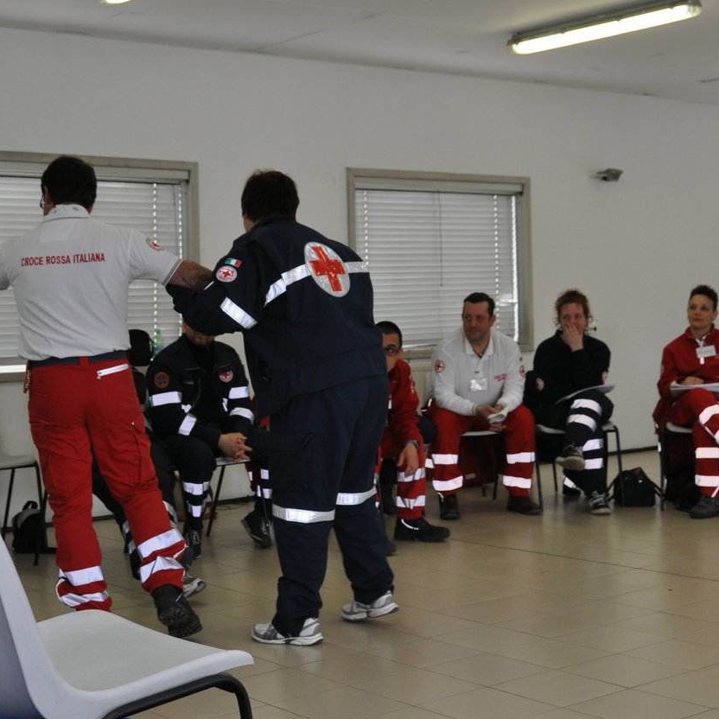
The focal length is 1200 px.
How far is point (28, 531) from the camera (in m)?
6.211
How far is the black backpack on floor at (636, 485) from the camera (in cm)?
721.9
